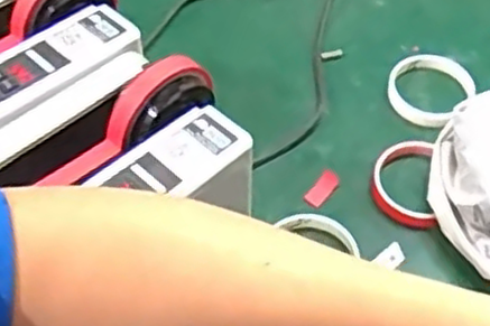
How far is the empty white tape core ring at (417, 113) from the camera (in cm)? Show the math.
Edges: (386, 91), (476, 91)
True size ~ 9.0 cm
Apparent size = 476 - 386 = 90 px
Focal length ~ 780 px
Distance = focal length * true size / apparent size = 780 * 9.0 / 90 = 78.0 cm
